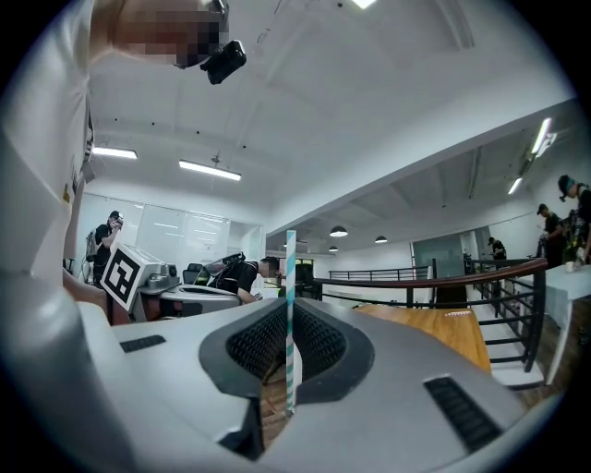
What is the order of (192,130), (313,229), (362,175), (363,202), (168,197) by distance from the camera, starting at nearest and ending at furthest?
(362,175), (192,130), (168,197), (363,202), (313,229)

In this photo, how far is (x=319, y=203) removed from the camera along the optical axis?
2337 mm

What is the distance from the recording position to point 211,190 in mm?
3432

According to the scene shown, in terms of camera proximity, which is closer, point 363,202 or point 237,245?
point 237,245

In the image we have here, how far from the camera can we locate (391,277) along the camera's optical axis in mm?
6020

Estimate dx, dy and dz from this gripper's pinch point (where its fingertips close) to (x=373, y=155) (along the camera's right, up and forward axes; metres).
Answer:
(1.051, 1.080, 1.453)

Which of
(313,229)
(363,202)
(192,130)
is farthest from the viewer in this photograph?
(313,229)

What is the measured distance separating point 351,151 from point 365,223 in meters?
5.851

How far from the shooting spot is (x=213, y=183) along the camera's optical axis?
3485 millimetres

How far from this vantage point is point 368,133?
5.362 feet

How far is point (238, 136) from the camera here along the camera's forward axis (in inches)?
98.53

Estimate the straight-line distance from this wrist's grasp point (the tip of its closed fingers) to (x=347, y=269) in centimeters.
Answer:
880.0

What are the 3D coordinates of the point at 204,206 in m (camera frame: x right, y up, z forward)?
(-2.367, 0.712, 3.283)

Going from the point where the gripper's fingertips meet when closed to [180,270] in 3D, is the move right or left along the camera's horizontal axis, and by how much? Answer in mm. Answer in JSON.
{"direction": "left", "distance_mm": 2705}

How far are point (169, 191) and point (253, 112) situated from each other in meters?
2.868

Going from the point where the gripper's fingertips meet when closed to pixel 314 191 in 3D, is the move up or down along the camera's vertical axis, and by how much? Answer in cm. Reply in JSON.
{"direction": "up", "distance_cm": 84.3}

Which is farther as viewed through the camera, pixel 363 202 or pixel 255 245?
pixel 363 202

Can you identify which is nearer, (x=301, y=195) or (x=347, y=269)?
(x=301, y=195)

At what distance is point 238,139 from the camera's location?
101.53 inches

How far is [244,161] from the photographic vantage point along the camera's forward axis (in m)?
3.208

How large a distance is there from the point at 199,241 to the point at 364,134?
403.9 centimetres

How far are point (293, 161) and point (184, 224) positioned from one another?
10.375 ft

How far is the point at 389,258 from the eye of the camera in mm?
6219

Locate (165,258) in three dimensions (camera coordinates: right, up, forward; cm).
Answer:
(-304.6, -58.7, 259.3)

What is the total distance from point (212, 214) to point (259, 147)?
207.3cm

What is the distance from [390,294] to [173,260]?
8758 millimetres

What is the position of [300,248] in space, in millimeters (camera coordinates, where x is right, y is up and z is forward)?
(329, -774, 7355)
